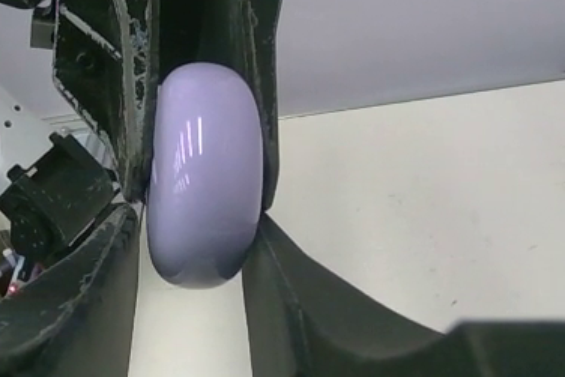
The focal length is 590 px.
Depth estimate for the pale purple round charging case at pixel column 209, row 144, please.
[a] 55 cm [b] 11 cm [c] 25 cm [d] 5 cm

[b] 11 cm

